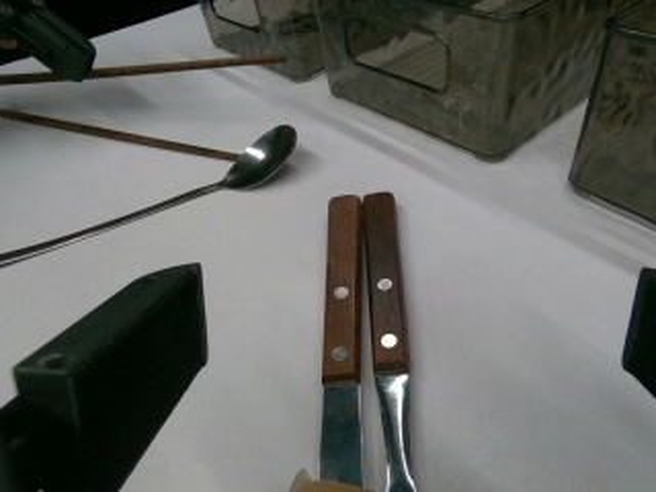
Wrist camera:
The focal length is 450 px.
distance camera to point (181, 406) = 16.8 cm
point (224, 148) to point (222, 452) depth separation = 14.4 cm
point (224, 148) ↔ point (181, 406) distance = 17.8 cm
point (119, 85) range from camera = 40.4 cm
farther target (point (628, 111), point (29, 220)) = point (29, 220)
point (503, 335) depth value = 16.2 cm
